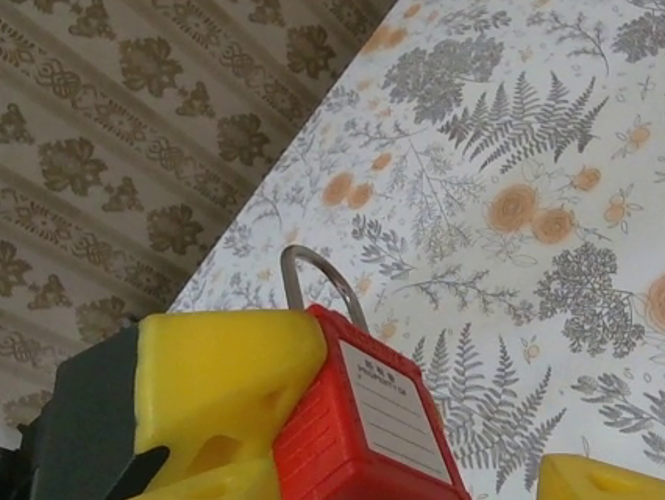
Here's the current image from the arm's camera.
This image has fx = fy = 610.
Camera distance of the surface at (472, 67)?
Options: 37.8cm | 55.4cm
55.4cm
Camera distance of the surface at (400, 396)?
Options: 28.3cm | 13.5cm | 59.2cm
13.5cm
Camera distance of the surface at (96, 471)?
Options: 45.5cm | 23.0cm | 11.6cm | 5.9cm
11.6cm
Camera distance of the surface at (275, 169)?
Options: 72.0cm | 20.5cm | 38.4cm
72.0cm
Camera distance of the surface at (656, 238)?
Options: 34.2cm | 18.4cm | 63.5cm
34.2cm
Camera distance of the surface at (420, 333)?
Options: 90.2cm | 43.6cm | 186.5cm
43.6cm
